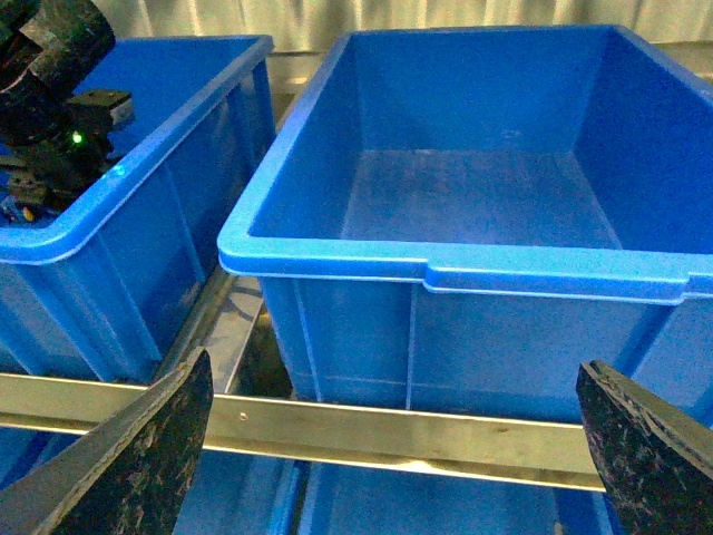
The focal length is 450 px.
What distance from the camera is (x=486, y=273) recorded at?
0.705 feet

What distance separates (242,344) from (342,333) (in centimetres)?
13.5

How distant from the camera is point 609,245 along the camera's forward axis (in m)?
0.499

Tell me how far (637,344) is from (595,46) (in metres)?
0.495

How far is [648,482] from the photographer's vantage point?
0.078 m

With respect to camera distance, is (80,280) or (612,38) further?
(612,38)

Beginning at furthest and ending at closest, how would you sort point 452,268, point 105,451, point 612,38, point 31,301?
point 612,38 → point 31,301 → point 452,268 → point 105,451

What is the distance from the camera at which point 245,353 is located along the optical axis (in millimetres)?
378

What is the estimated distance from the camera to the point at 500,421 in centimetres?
30.7

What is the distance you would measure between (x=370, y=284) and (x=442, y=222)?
0.329m

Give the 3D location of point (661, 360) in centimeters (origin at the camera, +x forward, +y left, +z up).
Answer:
(26.0, -18.1, -5.2)

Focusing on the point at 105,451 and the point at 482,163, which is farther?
the point at 482,163

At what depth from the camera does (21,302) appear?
0.318 metres

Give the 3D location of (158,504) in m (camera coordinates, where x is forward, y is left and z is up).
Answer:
(0.079, 0.035, -0.042)

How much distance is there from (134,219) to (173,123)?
0.303ft

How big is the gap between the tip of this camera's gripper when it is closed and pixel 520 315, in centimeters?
16.9

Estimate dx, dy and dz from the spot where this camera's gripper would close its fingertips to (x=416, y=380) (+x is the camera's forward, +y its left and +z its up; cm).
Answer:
(21.1, -3.5, -5.3)

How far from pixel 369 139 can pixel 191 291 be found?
38.7 cm

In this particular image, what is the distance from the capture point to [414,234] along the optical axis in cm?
54.1

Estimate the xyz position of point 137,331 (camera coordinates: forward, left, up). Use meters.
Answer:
(0.357, 0.176, -0.048)

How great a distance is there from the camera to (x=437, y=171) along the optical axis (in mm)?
646

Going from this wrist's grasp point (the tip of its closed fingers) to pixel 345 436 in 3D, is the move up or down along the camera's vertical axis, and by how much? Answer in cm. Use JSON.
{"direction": "down", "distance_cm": 10.5}

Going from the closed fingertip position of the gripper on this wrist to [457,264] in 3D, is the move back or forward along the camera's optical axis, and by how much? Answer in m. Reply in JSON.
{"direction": "forward", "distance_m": 0.120}

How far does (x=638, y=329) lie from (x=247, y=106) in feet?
1.589

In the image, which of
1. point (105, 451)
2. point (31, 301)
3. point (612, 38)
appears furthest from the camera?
point (612, 38)

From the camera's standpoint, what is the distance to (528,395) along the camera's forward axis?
0.302 m
